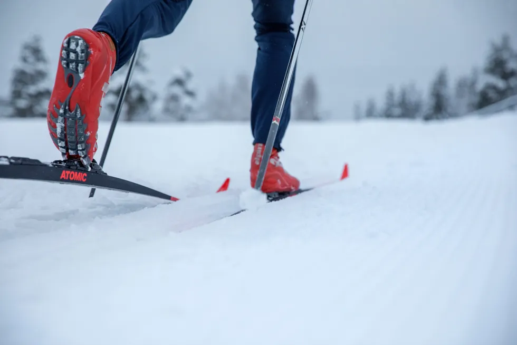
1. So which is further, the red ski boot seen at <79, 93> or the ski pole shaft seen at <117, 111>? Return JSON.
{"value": "ski pole shaft"}
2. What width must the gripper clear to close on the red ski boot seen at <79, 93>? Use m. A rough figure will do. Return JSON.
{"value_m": 0.11}
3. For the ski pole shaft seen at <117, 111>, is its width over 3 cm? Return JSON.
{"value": false}
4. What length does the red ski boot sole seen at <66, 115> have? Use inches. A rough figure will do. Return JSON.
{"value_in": 10}
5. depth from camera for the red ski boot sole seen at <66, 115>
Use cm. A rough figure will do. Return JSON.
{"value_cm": 87}
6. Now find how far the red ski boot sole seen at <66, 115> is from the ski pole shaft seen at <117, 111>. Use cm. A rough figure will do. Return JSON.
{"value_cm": 38}
